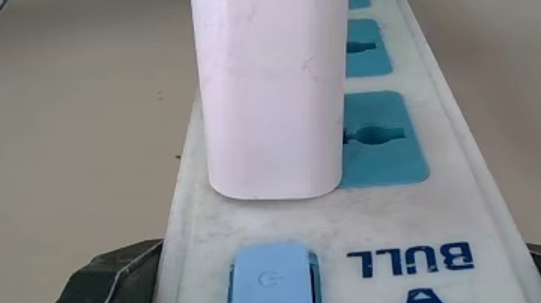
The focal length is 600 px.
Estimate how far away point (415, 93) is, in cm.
12.4
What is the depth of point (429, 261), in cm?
8.4
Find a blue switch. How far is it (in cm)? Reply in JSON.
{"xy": [271, 297], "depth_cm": 7.7}
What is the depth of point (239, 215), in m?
0.10
